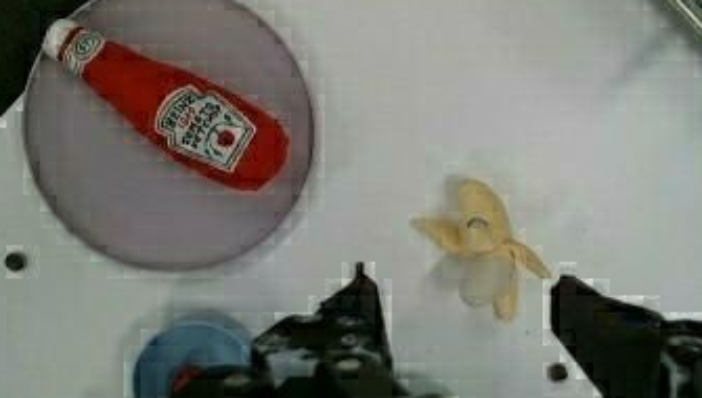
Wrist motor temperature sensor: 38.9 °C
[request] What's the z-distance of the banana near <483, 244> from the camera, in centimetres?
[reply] 56.0 cm
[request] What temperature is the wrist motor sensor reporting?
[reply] The wrist motor sensor reports 38.9 °C.
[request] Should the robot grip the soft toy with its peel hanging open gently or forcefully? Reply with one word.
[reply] Gently
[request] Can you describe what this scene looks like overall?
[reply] A white surface is seen from above, with a red ketchup bottle lying on a round greyish plate and a peeled toy banana off to the right. A blue round container sits near the bottom left, and dark gripper fingers reach in from the lower edge.
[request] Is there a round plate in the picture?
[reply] Yes, there is a round plate in the picture.
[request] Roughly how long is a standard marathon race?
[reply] About 42.2 kilometres
